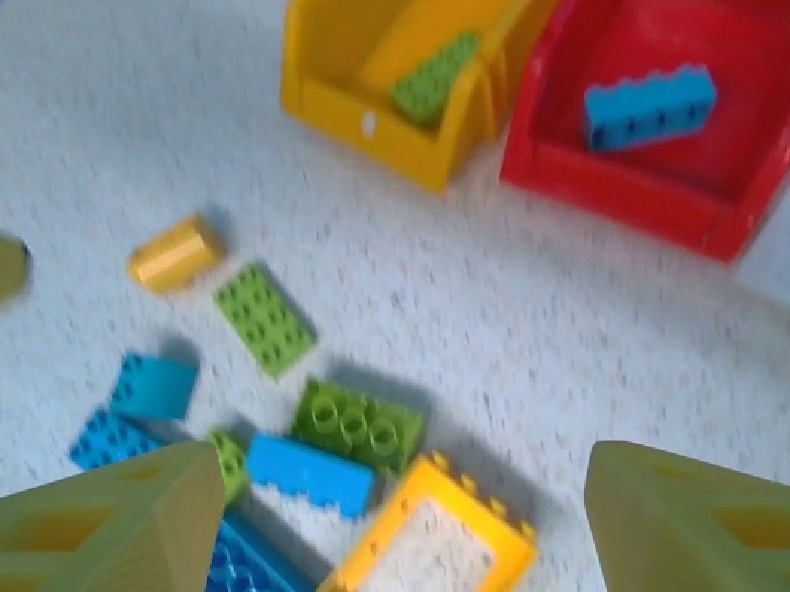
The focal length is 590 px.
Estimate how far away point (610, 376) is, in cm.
29.2
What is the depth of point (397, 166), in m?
0.33
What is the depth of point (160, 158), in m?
0.40
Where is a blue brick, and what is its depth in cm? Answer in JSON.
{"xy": [155, 388], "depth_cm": 31.7}
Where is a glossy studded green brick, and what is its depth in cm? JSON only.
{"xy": [348, 422], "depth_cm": 29.2}
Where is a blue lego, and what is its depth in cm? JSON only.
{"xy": [662, 106], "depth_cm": 29.9}
